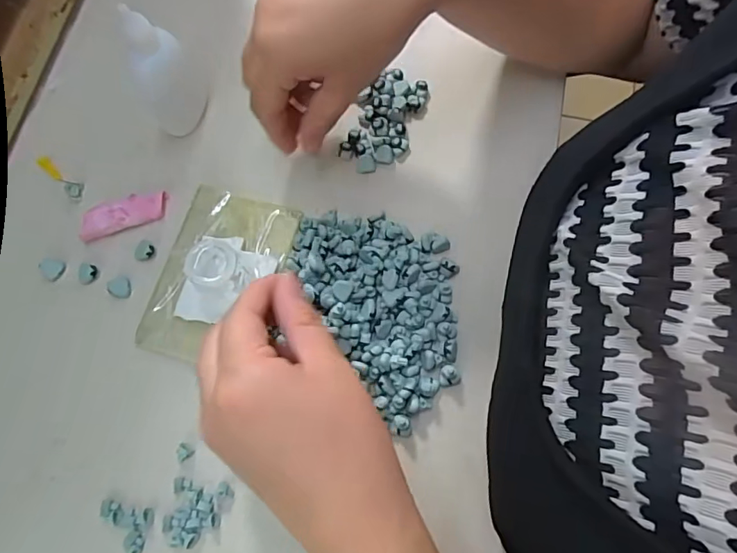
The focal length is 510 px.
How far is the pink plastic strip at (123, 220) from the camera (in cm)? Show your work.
Edge pixels: (80, 227), (165, 200)
Real size across the view ≈ 5.5 cm
Size in pixels = √((165 - 80)² + (227 - 200)²) = 89 px
Distance from the camera = focal length · real size / size in pixels = 510 · 5.5 / 89 = 31.5 cm
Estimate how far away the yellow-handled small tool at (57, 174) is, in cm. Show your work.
Edge pixels: (38, 157), (71, 183)
Real size across the view ≈ 2.7 cm
Size in pixels = √((71 - 38)² + (183 - 157)²) = 42 px
Distance from the camera = focal length · real size / size in pixels = 510 · 2.7 / 42 = 32.8 cm
